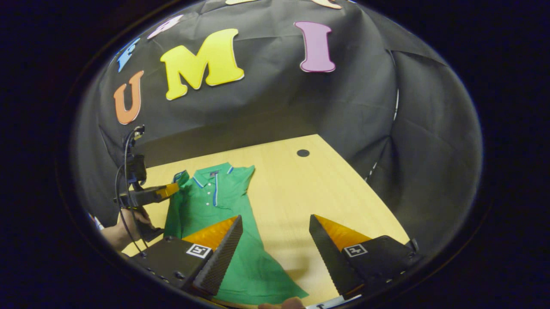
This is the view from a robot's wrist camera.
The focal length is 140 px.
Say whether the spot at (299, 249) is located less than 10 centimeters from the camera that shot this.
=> no
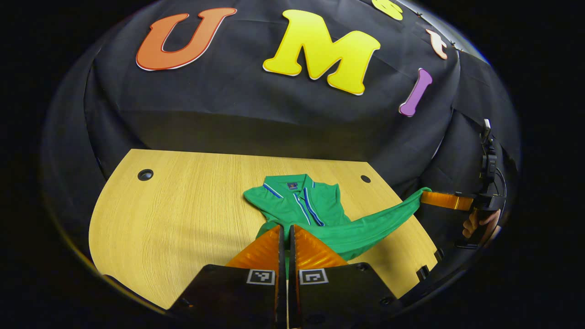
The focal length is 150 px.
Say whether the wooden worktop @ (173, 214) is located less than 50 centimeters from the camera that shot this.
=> yes
